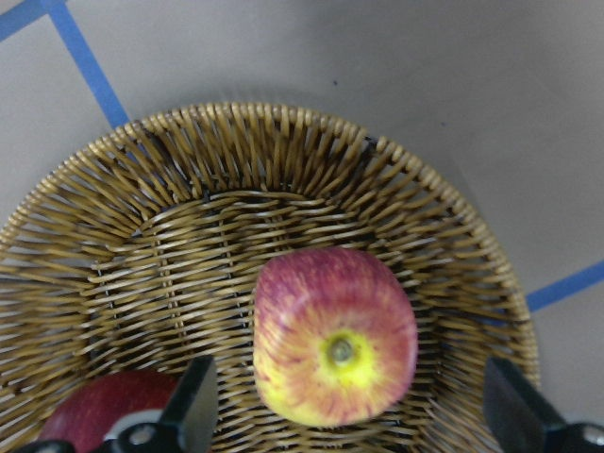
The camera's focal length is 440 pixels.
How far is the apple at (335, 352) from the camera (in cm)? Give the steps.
Real span ≈ 6.5 cm
Edges: (335, 247), (335, 426)
Span in the image = 426 - 247 = 179 px
Distance from the camera = focal length * real span / span in the image = 440 * 6.5 / 179 = 16.0 cm
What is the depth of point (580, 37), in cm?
20.2
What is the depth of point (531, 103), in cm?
20.8
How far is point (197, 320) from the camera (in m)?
0.223
